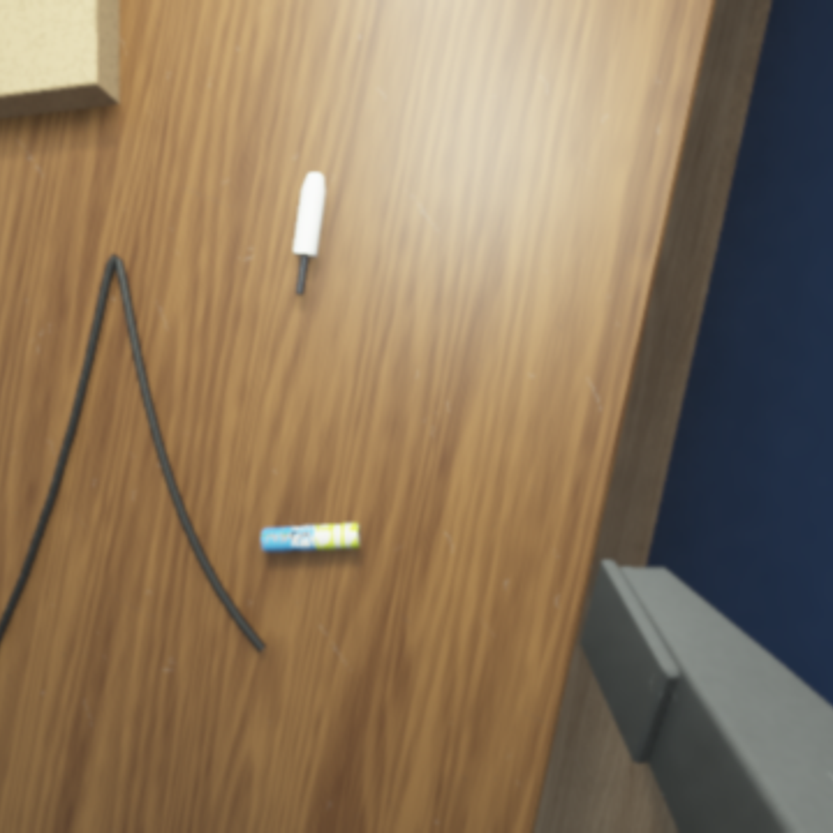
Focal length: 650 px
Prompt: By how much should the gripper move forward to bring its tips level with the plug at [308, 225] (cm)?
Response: Projected onto the approach axis, the distance from the fingertips to the plug at [308, 225] comes to 23.4 centimeters.

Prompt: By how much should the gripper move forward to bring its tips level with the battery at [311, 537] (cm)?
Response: Projected onto the approach axis, the distance from the fingertips to the battery at [311, 537] comes to 17.2 centimeters.

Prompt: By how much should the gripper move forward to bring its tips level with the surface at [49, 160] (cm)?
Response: Projected onto the approach axis, the distance from the fingertips to the surface at [49, 160] comes to 28.7 centimeters.

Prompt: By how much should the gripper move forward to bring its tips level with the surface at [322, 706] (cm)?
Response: Projected onto the approach axis, the distance from the fingertips to the surface at [322, 706] comes to 14.6 centimeters.

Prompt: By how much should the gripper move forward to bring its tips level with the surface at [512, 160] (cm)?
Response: Projected onto the approach axis, the distance from the fingertips to the surface at [512, 160] comes to 23.9 centimeters.

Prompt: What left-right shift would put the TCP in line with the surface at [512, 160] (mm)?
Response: The left/right gap between the gripper fingers and the surface at [512, 160] measures 82 millimeters right.

